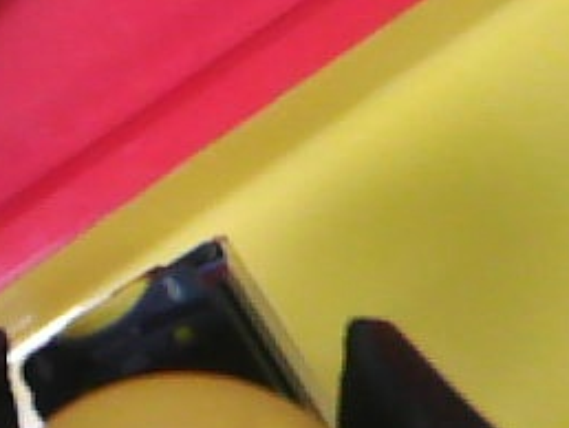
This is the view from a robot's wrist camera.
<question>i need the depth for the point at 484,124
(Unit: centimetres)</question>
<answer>about 32.4 cm</answer>
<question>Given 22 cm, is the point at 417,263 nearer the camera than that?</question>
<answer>no</answer>
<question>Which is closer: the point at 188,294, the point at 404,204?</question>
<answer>the point at 188,294</answer>
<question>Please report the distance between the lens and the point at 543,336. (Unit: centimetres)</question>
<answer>about 31.7 cm</answer>
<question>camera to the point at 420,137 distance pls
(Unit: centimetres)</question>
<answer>about 32.2 cm</answer>
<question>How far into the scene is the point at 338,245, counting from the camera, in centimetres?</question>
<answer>about 31.8 cm</answer>
